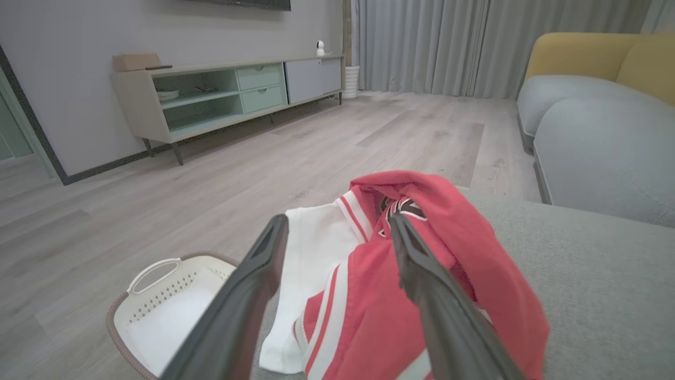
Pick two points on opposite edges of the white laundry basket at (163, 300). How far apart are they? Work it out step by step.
Physical span ≈ 23.9 cm
Edge pixels: (124, 357), (197, 253)
Span in the image = √((197 - 124)² + (357 - 253)²) = 127 px
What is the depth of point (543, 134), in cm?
114.0
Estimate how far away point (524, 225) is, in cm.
30.3
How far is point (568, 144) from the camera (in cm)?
83.6
